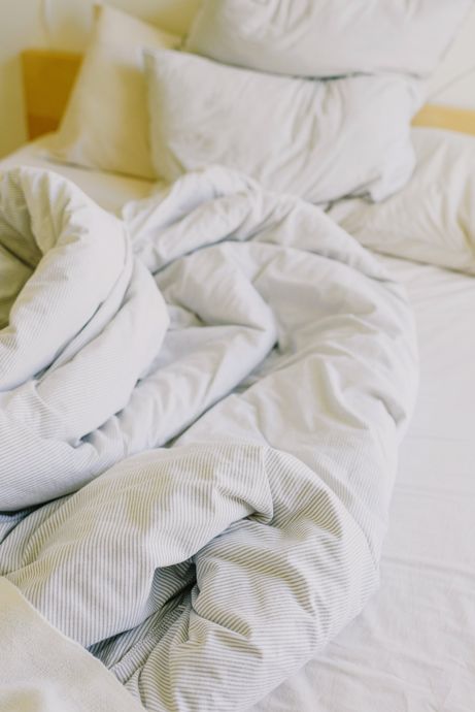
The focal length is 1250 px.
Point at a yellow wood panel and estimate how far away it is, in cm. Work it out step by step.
Position in the image: (47, 87)
Endpoints: (35, 137), (54, 51)
Apparent size = √((54 - 35)² + (137 - 51)²) = 88 px
Physical size ≈ 26.8 cm
Depth = focal length · physical size / apparent size = 1250 · 26.8 / 88 = 380.7 cm
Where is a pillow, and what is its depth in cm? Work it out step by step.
Position in the image: (281, 127)
Endpoints: (149, 106), (411, 148)
Apparent size = √((411 - 149)² + (148 - 106)²) = 265 px
Physical size ≈ 64.3 cm
Depth = focal length · physical size / apparent size = 1250 · 64.3 / 265 = 303.3 cm
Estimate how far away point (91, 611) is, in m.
1.978
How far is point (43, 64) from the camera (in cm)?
374.4
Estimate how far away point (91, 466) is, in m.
2.177
